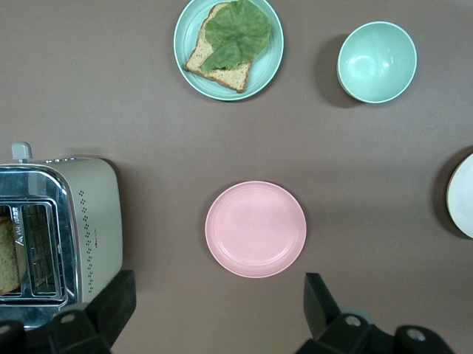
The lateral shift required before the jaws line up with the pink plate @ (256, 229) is 4.5 centimeters to the right.
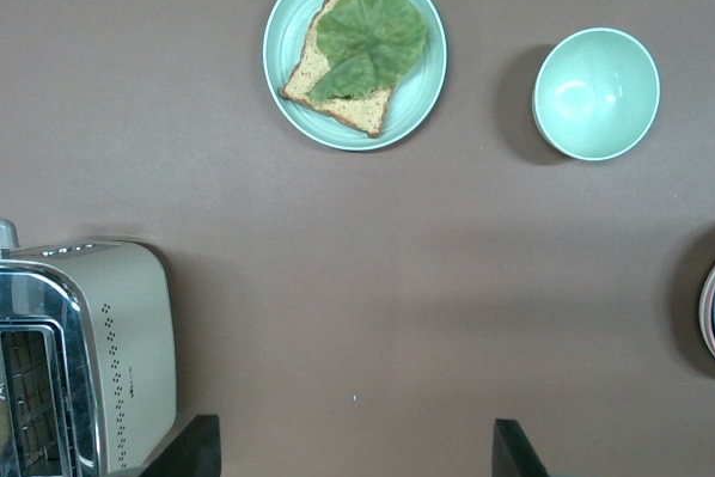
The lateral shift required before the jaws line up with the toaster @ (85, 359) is 24.7 centimeters to the left.
